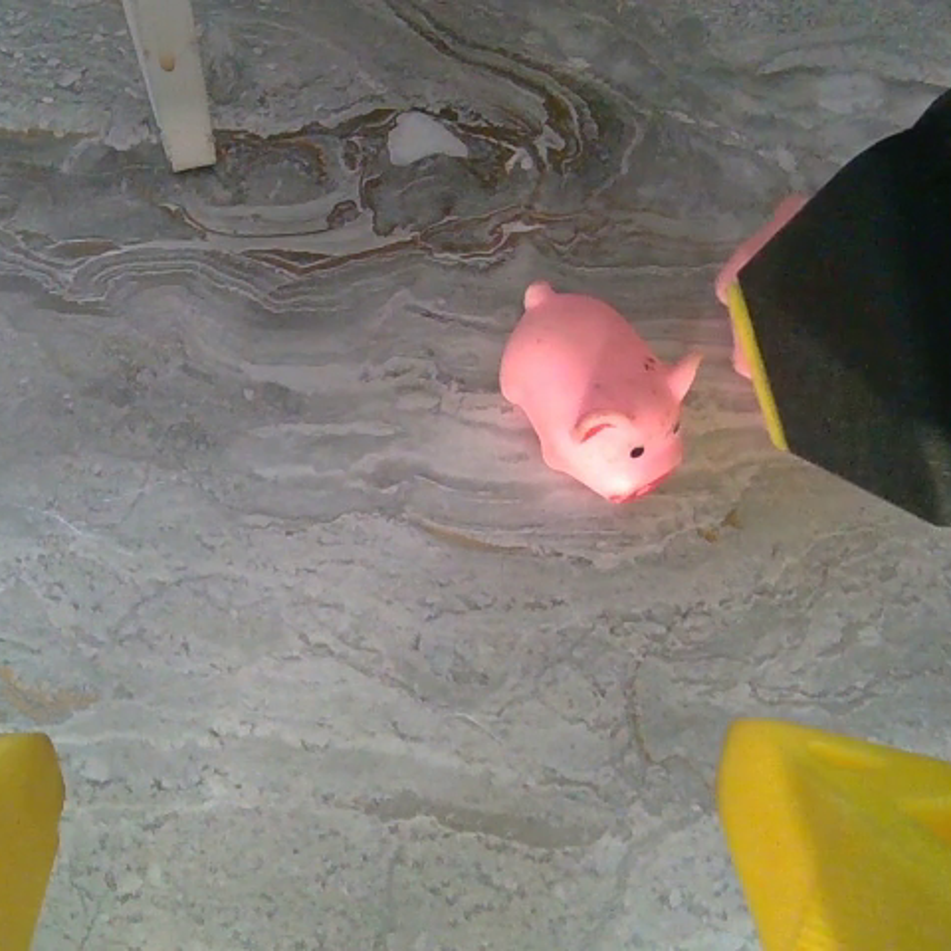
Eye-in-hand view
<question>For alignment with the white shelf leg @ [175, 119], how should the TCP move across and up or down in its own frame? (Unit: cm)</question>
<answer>4.9 centimeters to the left, 6.9 centimeters up.</answer>
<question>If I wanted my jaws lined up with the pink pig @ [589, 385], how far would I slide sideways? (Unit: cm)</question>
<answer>4.3 centimeters to the right.</answer>
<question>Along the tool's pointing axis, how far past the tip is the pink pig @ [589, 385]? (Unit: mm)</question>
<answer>Approximately 85 millimeters.</answer>
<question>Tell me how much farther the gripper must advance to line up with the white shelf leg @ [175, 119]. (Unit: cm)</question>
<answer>Approximately 13.1 centimeters.</answer>
